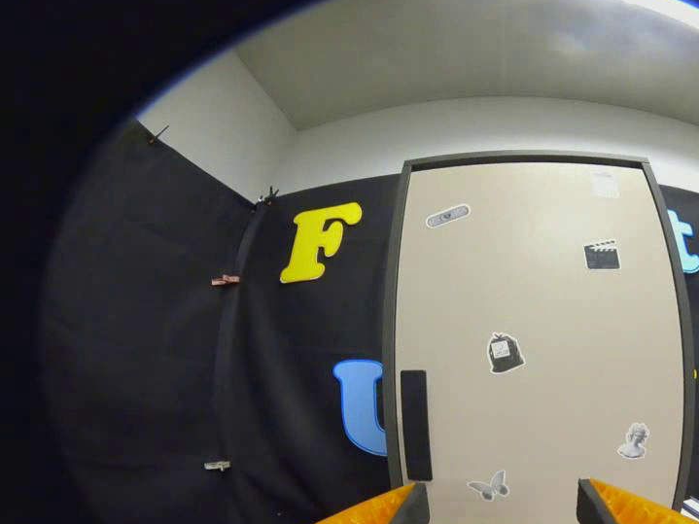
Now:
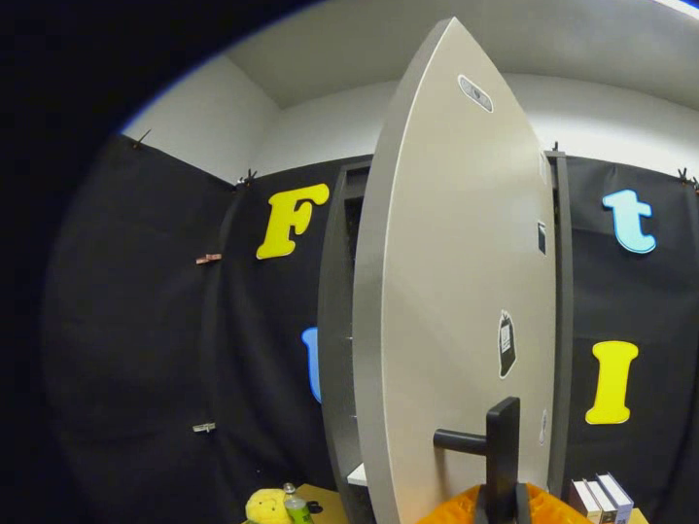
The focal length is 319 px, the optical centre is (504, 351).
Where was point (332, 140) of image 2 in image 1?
[358, 161]
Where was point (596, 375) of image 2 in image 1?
hidden
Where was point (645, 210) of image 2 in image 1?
[686, 229]
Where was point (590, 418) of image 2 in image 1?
hidden
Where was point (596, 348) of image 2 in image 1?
hidden
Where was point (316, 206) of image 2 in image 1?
[348, 226]
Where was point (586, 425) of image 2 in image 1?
hidden
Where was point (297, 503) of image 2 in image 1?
out of view
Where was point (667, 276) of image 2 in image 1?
out of view
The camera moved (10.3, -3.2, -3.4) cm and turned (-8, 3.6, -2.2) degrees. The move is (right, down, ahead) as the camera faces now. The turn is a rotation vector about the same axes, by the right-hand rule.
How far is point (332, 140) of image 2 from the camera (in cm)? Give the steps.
Match in image 1: (358, 161)
Lens distortion: too large to triangulate
Estimated depth ≈ 81.8 cm
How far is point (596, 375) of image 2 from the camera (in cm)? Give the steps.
Match in image 1: hidden, so can't triangulate
Estimated depth ≈ 87.8 cm
